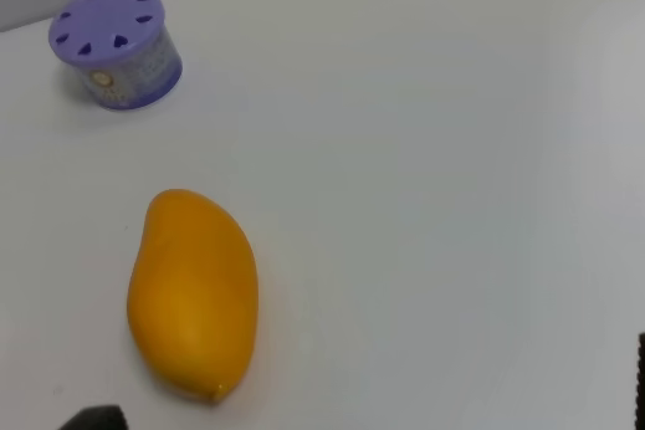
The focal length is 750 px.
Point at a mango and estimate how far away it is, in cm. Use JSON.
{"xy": [192, 295], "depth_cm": 38.7}
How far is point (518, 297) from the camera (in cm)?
42.0
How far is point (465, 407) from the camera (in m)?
0.383
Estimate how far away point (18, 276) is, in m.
0.455
